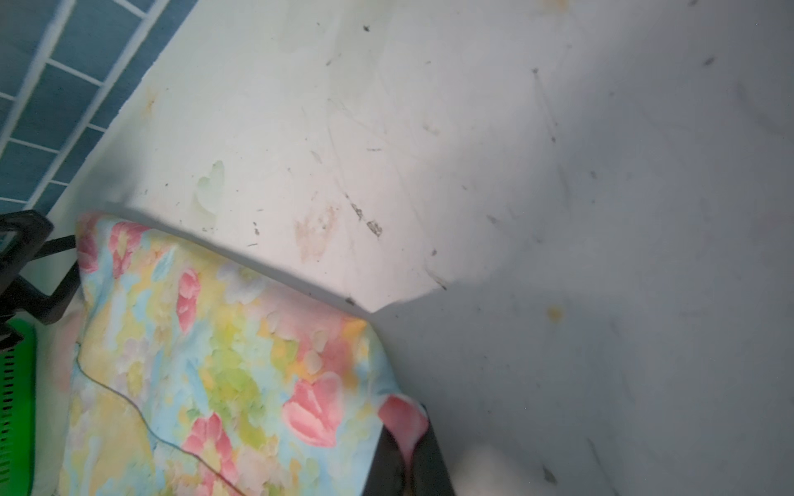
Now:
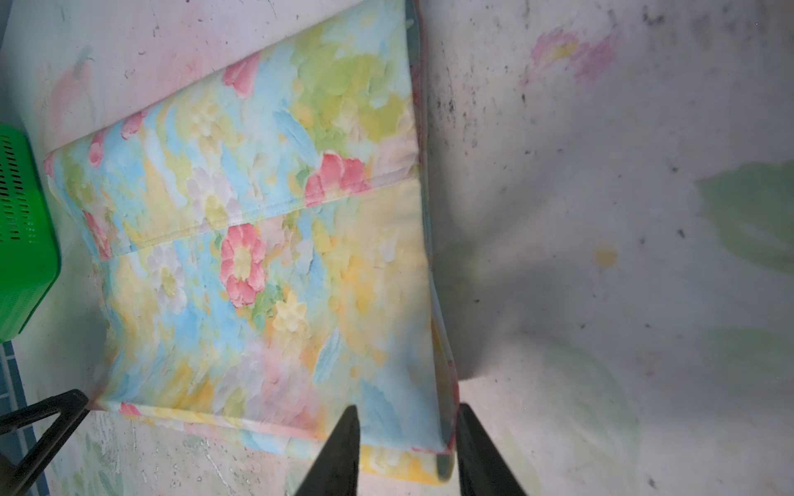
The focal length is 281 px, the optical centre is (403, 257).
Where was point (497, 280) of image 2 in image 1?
out of view
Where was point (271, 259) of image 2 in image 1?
out of view
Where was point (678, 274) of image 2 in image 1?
out of view
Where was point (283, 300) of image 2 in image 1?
out of view
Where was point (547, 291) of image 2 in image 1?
out of view
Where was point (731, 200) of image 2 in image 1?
out of view
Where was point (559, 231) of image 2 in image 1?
out of view
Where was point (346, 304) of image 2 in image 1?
out of view
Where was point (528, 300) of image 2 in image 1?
out of view
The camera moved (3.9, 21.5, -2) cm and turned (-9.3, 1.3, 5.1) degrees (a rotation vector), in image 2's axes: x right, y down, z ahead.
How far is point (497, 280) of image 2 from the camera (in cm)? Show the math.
In image 1: out of view, so can't triangulate
Estimated depth ≈ 11.9 cm
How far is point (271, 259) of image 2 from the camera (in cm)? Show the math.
In image 1: out of view, so can't triangulate
Estimated depth ≈ 15.6 cm
